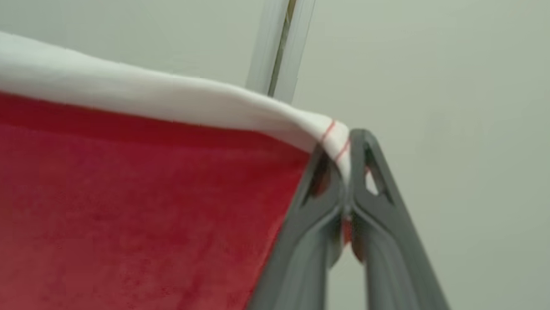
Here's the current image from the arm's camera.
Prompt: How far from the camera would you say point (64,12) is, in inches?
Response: 32.9 in

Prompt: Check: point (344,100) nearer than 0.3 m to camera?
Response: No

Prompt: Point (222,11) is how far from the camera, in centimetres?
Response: 76.1 cm

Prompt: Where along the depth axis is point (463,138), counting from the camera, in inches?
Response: 25.8 in

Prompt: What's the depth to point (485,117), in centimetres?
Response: 64.7 cm

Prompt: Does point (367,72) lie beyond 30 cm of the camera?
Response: Yes

